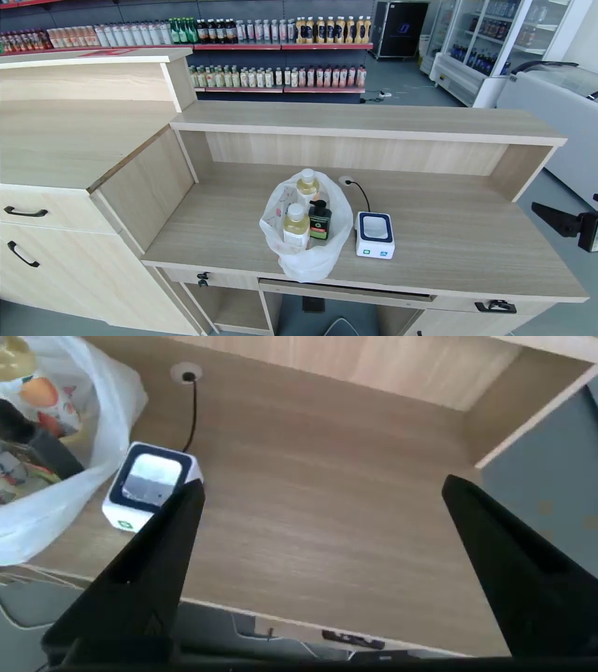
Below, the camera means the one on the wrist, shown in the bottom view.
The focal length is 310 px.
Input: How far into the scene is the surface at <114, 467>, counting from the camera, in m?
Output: 0.464 m.
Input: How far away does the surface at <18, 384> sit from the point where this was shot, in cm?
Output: 40.4 cm or so.
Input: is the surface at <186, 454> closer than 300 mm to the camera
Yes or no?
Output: no
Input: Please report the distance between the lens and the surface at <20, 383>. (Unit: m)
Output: About 0.404 m.
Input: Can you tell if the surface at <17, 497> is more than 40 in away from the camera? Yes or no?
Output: no
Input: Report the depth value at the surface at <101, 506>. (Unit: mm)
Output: Somewhere near 470 mm.
